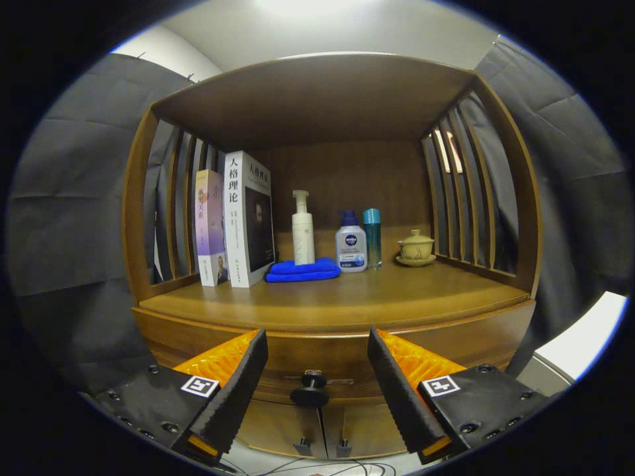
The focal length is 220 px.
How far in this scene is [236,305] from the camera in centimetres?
25.5

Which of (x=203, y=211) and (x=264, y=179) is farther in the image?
(x=264, y=179)

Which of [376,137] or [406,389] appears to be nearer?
[406,389]

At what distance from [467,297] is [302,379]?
0.726 ft

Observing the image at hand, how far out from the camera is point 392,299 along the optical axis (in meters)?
0.247

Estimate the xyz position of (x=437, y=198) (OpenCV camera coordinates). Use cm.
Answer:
(29.7, -11.8, 47.3)

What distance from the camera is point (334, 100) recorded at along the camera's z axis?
0.329m

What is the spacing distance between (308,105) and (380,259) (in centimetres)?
39.0

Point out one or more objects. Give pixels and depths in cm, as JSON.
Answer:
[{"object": "lidded tea cup", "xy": [416, 248], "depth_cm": 41.0}, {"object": "teal bottle", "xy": [371, 235], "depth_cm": 43.4}, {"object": "small dark round knob", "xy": [309, 395], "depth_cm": 14.3}, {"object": "white pump bottle", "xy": [302, 230], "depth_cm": 43.7}, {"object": "folded blue cloth", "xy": [302, 270], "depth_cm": 38.0}]

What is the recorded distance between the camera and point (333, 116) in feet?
1.298

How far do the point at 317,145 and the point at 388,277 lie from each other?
42.9cm

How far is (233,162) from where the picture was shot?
344 millimetres

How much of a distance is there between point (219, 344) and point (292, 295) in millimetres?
132

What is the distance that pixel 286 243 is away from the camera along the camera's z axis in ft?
1.780

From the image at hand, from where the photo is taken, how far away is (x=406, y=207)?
0.516 m

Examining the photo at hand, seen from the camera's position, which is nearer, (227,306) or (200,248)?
(227,306)

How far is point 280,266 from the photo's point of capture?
1.286ft

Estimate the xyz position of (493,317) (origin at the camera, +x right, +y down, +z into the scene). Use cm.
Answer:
(19.3, 9.8, 16.2)
